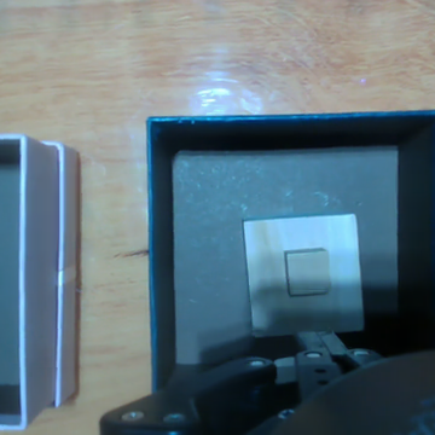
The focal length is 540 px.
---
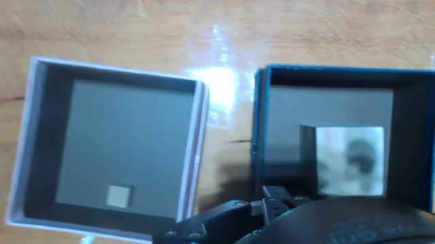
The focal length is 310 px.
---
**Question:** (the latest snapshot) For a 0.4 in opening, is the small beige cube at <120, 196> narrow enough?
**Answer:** no

